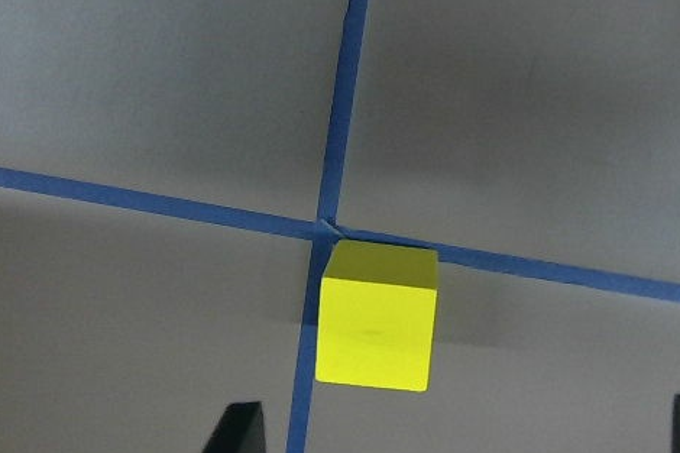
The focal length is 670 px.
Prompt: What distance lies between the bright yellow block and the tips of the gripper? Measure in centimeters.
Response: approx. 13.7 centimeters

